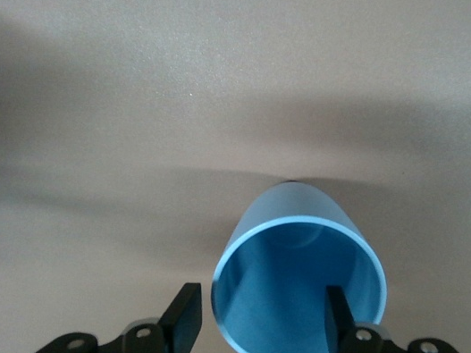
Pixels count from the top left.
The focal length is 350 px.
**Question:** Relative to the hand, does the cup at x=295, y=234 fall on the left or right?
Options: right | left
**Answer:** right

**Question:** Quick one: depth of the cup at x=295, y=234?
Options: 0.512 metres | 0.256 metres | 2.056 metres | 1.026 metres
**Answer:** 0.256 metres

**Question:** Wrist camera view: which way, up or down, to aim the gripper at the cup at x=295, y=234?
Options: up | down
**Answer:** up

